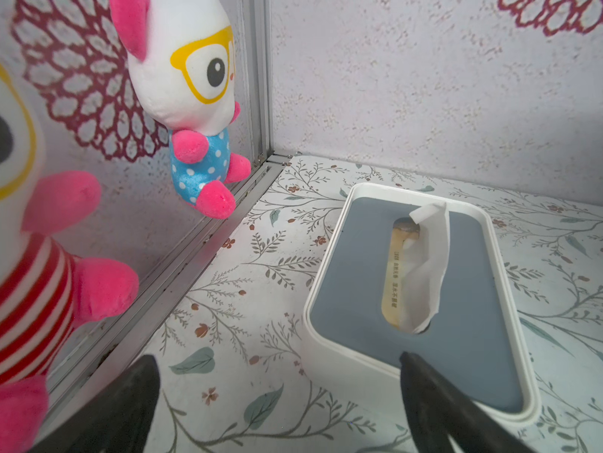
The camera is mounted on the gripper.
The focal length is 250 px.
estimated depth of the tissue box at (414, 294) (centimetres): 17.0
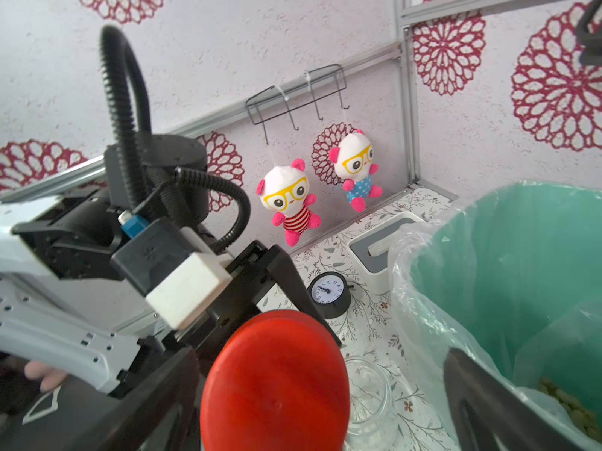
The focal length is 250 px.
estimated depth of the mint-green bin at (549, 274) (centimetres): 27.4
